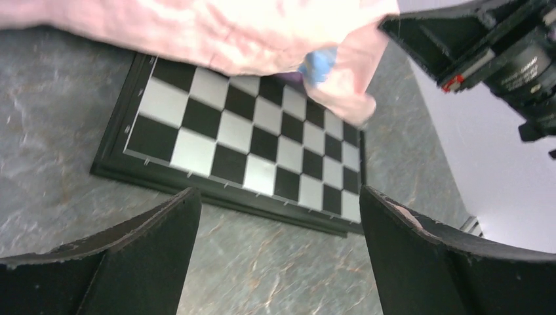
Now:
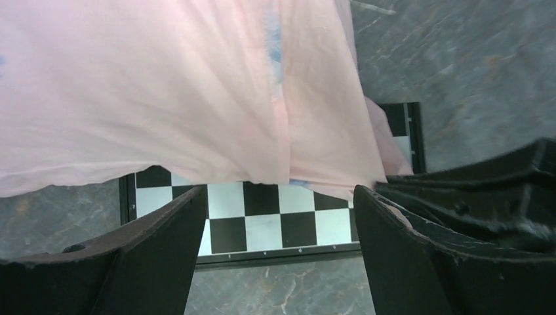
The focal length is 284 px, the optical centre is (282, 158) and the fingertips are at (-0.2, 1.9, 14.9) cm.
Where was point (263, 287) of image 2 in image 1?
[250, 282]
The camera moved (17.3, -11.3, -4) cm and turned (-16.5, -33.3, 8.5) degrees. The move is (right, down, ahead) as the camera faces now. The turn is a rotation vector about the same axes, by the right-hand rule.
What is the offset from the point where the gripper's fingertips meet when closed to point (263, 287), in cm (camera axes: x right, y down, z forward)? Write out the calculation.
Same point in image 1: (250, 282)
Lens distortion: small
Corrected for the turn = (250, 282) rotated by (16.5, 33.3, -8.5) degrees = (436, 191)
Shift in x = 436 - 263 = 173 px
Pixels from centre = 436 - 282 = 154 px
Depth = (focal length * move right - pixels from centre * move ahead) / shift = (284 * 17.3 - 154 * (-4)) / 173 = (4913.2 - (-616)) / 173 = 5529.2 / 173 = 32.0 cm
Right of the camera ≈ -2.2 cm
Down from the camera ≈ 14.7 cm
Offset = (right, down, depth) - fingertips = (-2.2, 14.7, 32.0) - (-0.2, 1.9, 14.9) = (-2.0, 12.8, 17.1) cm
Between the fingers? no
